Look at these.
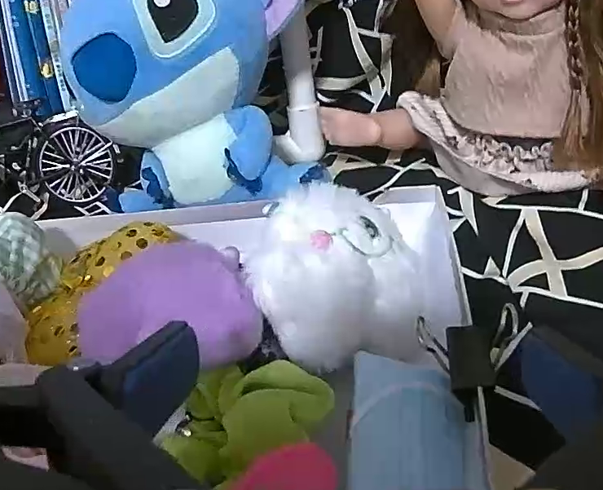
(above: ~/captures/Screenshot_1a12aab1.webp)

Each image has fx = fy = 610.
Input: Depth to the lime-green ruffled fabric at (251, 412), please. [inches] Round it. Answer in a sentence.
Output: The range from the camera to the lime-green ruffled fabric at (251, 412) is 8 inches.
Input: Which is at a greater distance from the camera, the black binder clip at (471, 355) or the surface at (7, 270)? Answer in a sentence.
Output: Of the black binder clip at (471, 355) and the surface at (7, 270), the one with the larger depth is the surface at (7, 270).
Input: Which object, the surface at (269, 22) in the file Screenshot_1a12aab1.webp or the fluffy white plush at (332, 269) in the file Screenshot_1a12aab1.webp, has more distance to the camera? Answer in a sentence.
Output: As for the surface at (269, 22) in the file Screenshot_1a12aab1.webp and the fluffy white plush at (332, 269) in the file Screenshot_1a12aab1.webp, the farther away is the surface at (269, 22) in the file Screenshot_1a12aab1.webp.
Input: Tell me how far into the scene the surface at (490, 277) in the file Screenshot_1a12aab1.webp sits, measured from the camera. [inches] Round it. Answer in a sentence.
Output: Judging by eye, the surface at (490, 277) in the file Screenshot_1a12aab1.webp is 12 inches from the camera.
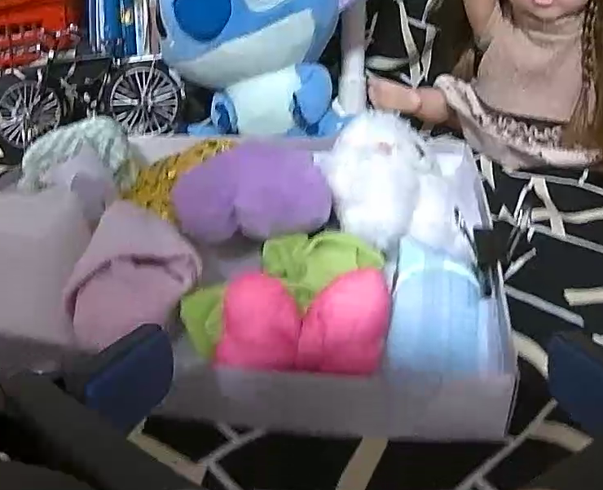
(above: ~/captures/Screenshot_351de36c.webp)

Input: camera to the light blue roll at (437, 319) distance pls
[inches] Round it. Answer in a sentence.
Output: The range from the camera to the light blue roll at (437, 319) is 10 inches.
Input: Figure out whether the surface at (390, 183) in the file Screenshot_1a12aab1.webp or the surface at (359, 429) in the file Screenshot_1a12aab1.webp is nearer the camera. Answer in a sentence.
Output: Of the surface at (359, 429) in the file Screenshot_1a12aab1.webp and the surface at (390, 183) in the file Screenshot_1a12aab1.webp, the lower depth value goes to the surface at (359, 429) in the file Screenshot_1a12aab1.webp.
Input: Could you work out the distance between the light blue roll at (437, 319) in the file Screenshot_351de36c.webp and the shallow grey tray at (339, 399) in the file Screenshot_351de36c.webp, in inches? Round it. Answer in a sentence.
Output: The distance of the light blue roll at (437, 319) in the file Screenshot_351de36c.webp from the shallow grey tray at (339, 399) in the file Screenshot_351de36c.webp is about 3 inches.
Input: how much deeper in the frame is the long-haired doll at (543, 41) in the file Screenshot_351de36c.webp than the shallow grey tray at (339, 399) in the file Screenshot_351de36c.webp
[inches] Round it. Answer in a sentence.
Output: The long-haired doll at (543, 41) in the file Screenshot_351de36c.webp is more remote from the camera than the shallow grey tray at (339, 399) in the file Screenshot_351de36c.webp by 7 inches.
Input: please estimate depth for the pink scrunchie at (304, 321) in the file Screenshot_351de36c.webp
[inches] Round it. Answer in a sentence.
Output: The depth of the pink scrunchie at (304, 321) in the file Screenshot_351de36c.webp is 9 inches.
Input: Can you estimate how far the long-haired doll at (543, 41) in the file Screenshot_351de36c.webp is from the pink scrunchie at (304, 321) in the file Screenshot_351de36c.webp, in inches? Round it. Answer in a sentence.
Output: The pink scrunchie at (304, 321) in the file Screenshot_351de36c.webp and the long-haired doll at (543, 41) in the file Screenshot_351de36c.webp sit about 12 inches from each other.
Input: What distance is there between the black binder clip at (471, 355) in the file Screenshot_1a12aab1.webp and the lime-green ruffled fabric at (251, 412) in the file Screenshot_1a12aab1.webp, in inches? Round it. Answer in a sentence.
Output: Measured point to point, the black binder clip at (471, 355) in the file Screenshot_1a12aab1.webp and the lime-green ruffled fabric at (251, 412) in the file Screenshot_1a12aab1.webp are 3 inches apart.
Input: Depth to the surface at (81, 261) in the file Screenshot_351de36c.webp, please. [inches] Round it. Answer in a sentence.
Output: The surface at (81, 261) in the file Screenshot_351de36c.webp is at a depth of 10 inches.
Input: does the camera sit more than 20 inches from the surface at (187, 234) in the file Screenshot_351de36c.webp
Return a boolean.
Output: False
